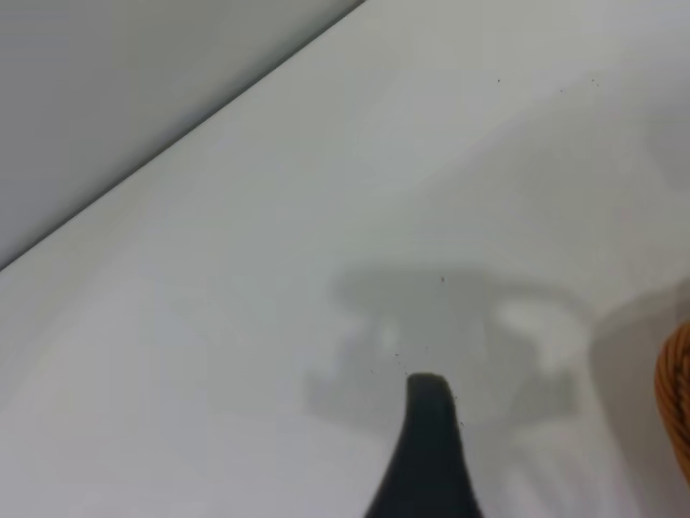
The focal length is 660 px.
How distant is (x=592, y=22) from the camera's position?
42.4cm

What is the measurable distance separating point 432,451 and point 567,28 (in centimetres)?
39.5

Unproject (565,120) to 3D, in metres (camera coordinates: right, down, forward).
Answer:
(0.135, -0.093, 0.421)

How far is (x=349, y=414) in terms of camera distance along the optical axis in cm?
42.2

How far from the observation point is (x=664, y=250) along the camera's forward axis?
40.5 cm

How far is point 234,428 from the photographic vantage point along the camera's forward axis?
1.415 ft

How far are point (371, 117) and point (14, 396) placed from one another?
30.6 centimetres

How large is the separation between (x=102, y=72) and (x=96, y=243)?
122mm

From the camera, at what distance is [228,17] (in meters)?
0.403

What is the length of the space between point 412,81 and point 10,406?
1.142ft

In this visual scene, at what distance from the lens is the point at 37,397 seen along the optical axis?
1.478ft

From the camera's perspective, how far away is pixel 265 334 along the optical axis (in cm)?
43.4

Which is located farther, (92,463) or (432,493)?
(92,463)

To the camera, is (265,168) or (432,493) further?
(265,168)

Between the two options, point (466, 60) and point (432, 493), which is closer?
point (432, 493)

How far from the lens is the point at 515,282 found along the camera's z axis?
416 mm

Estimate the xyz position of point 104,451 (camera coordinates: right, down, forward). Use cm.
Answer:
(-16.4, 12.2, 44.1)

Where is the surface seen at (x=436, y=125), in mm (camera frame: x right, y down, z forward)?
(55, -92, 432)

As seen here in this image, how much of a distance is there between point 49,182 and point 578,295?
0.349 meters

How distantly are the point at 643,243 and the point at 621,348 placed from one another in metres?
0.065

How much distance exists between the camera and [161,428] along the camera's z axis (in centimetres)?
43.8
